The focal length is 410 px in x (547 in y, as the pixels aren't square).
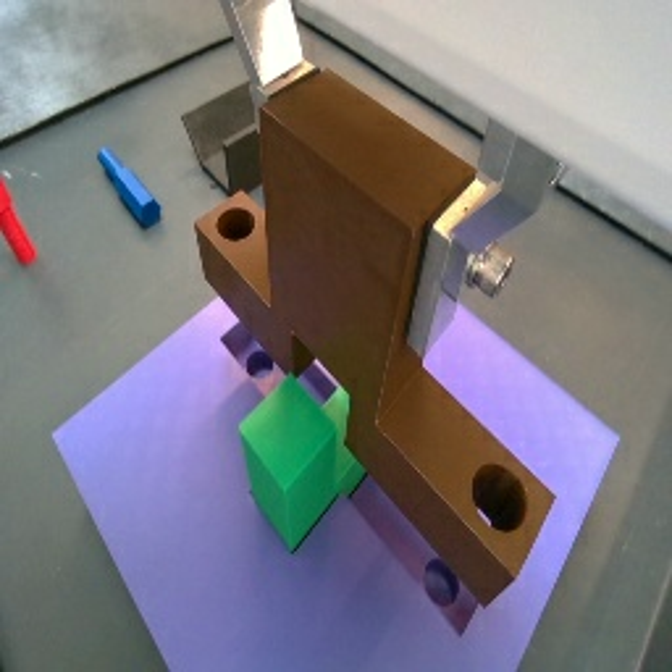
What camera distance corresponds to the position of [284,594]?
191 millimetres

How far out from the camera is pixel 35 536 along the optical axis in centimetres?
25.4

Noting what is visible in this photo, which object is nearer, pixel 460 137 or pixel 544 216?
pixel 544 216

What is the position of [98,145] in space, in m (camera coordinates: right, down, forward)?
(-0.258, -0.163, 0.458)

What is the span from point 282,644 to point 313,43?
587 mm

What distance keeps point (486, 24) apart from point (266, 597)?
0.615ft

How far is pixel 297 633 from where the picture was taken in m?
0.183

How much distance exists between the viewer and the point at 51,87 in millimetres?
470

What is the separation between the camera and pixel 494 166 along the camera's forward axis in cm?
9.3

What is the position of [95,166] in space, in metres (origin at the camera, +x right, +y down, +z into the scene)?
(-0.250, -0.139, 0.439)

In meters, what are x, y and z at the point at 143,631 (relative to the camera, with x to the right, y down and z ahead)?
(-0.105, 0.124, 0.230)

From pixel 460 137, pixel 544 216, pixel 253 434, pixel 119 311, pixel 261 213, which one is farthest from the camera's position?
pixel 460 137

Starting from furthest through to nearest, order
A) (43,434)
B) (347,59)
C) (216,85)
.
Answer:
(347,59), (216,85), (43,434)

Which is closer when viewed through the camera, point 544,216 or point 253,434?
point 253,434

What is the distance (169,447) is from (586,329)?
1.081 ft

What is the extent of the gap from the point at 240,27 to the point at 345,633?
18.5 cm

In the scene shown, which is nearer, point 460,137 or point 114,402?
point 114,402

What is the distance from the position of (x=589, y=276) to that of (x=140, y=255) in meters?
0.410

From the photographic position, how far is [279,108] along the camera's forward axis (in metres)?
0.133

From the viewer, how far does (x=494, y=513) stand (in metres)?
0.175

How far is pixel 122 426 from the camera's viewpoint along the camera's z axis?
0.757 feet

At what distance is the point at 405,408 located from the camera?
0.550 ft

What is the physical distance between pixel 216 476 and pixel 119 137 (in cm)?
38.1
